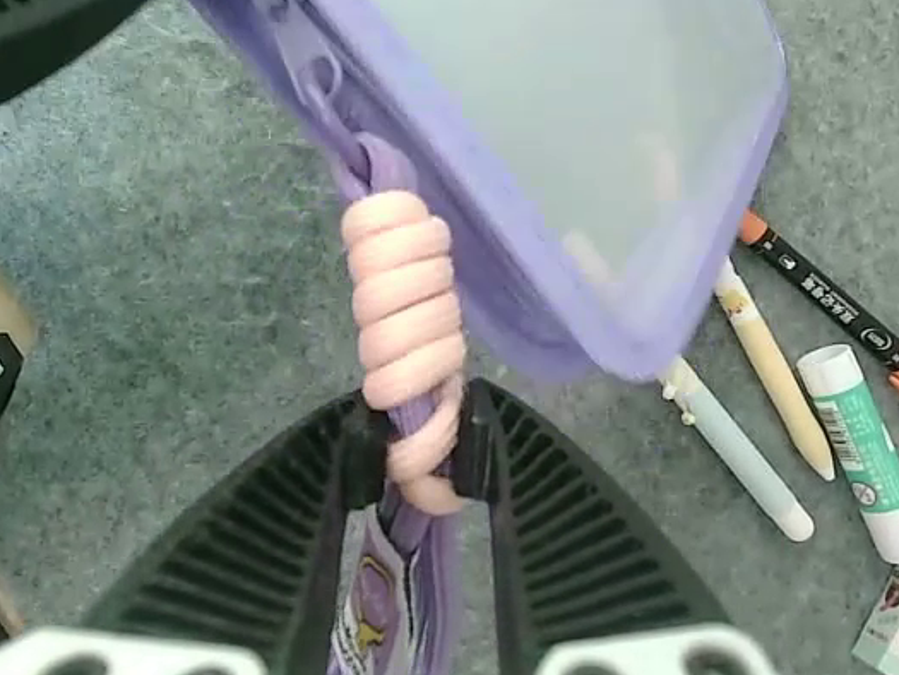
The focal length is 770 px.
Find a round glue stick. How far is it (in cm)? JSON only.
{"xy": [829, 369], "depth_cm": 27.6}
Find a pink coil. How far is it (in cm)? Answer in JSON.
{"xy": [406, 312], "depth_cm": 12.1}
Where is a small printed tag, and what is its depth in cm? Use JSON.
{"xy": [372, 633], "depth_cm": 14.0}
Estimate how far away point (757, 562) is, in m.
0.28
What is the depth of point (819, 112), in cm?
29.9
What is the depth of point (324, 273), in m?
0.27
